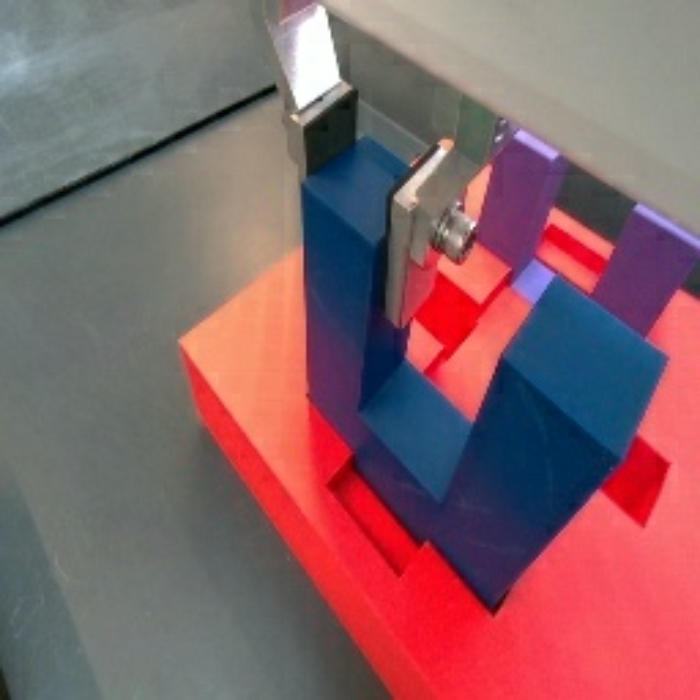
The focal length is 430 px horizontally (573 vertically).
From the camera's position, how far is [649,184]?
2.42 inches

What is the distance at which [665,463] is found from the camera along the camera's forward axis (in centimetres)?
19.3

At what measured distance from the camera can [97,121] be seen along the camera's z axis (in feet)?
1.198

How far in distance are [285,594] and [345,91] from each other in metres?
0.171

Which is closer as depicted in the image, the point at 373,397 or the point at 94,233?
the point at 373,397

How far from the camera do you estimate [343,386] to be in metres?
0.171

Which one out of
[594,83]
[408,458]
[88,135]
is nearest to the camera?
[594,83]

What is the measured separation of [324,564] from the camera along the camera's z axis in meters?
0.184

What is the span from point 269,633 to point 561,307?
0.549 ft

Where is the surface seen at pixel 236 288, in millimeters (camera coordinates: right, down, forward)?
(-77, -33, 311)

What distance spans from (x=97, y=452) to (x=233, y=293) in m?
0.117

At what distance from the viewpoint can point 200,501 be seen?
0.230m

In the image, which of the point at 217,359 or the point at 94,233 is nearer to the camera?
the point at 217,359

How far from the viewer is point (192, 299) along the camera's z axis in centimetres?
30.3

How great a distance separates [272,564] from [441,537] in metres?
0.094

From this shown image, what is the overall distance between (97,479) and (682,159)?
0.862 ft

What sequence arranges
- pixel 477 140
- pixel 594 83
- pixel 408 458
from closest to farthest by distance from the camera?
pixel 594 83
pixel 477 140
pixel 408 458

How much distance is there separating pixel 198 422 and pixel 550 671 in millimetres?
198

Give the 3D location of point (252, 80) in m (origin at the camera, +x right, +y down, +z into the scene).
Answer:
(-0.094, -0.211, 0.444)

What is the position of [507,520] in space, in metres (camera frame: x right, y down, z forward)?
(0.051, 0.040, 0.130)

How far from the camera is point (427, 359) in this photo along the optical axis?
0.710ft

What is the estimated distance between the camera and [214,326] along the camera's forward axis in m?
0.220

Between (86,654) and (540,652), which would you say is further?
(86,654)
